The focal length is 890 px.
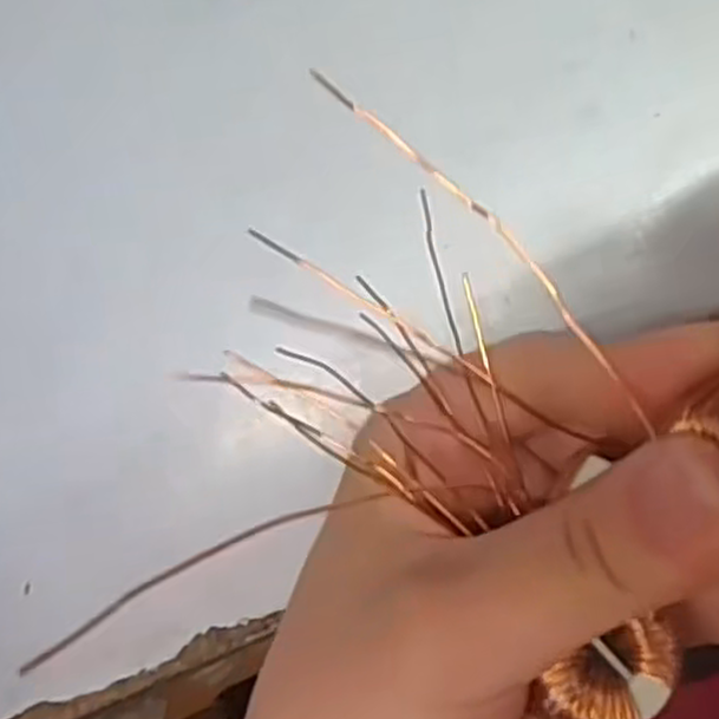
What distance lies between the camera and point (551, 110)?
8.03 inches

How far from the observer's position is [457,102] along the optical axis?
0.21 metres

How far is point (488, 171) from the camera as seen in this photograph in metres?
0.21

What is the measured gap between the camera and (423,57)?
20.9 centimetres

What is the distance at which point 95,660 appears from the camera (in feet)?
0.78
